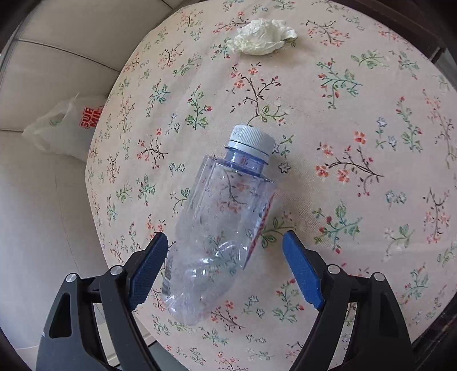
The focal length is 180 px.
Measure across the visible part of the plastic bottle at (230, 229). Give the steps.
Real size: about 5.5 cm
Edges: (184, 211), (256, 240)
Size in pixels = sqrt((256 - 184)^2 + (240 - 211)^2) = 78 px
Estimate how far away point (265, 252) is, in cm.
14.6
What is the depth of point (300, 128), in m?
0.132
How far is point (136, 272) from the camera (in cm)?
7.1
